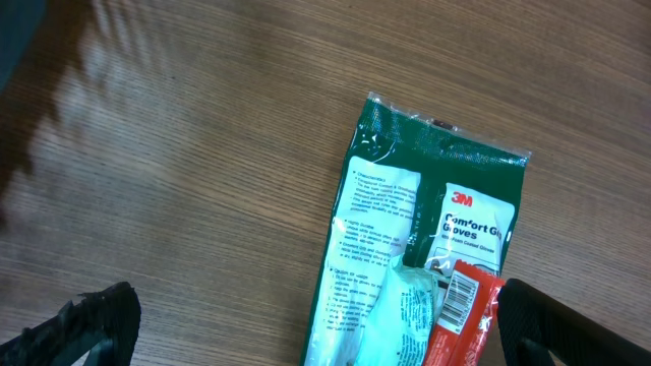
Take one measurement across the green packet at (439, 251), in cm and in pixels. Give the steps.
Real size ≈ 12.8 cm
Edges: (330, 227), (502, 266)
Size in pixels = √((502 − 330)² + (266 − 227)²) = 176 px
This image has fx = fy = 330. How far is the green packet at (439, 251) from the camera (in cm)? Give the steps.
Depth = focal length × real size / size in pixels = 330 × 12.8 / 176 = 24.0 cm
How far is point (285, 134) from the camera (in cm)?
23.5
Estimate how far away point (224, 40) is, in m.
0.23
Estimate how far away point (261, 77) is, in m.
0.24
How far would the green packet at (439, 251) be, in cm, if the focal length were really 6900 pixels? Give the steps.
Depth = focal length × real size / size in pixels = 6900 × 12.8 / 176 = 501.8 cm
